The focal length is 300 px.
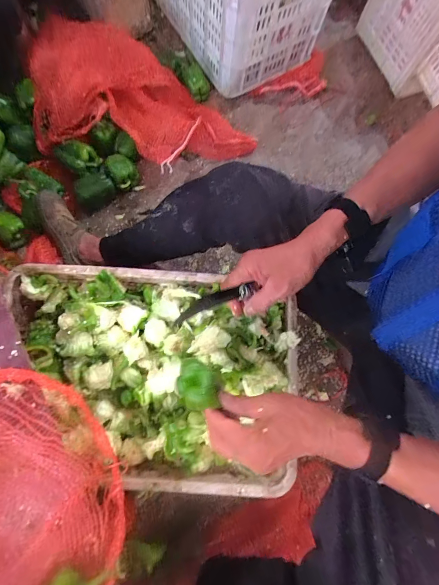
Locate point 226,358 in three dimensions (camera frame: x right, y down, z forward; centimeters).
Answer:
(1.0, 10.7, 49.0)

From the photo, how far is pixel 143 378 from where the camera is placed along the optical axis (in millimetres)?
539

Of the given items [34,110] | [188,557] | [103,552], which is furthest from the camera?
[34,110]

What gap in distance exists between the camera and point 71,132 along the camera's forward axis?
79.9 centimetres

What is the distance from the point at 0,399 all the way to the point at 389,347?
0.546 m

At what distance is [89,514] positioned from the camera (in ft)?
1.303

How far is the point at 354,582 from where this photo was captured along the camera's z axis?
0.361 m

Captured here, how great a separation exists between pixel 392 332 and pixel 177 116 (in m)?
0.793

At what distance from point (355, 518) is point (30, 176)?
103.4 centimetres

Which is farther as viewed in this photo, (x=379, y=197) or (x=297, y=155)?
(x=297, y=155)

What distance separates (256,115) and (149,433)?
36.03 inches

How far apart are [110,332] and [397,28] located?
112.2cm

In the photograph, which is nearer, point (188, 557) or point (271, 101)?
point (188, 557)

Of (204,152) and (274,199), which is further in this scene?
(204,152)

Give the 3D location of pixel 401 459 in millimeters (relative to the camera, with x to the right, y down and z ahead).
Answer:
(189, 174, 318)

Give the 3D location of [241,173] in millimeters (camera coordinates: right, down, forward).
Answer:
(36, -203, 514)

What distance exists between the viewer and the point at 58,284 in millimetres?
545

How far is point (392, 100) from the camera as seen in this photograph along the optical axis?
946 millimetres

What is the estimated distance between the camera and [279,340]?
0.524m

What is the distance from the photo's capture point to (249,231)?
0.534 metres

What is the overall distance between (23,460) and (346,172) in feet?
3.318

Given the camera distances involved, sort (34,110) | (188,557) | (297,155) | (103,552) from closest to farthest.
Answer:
(103,552) → (188,557) → (34,110) → (297,155)

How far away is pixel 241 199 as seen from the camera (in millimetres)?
516
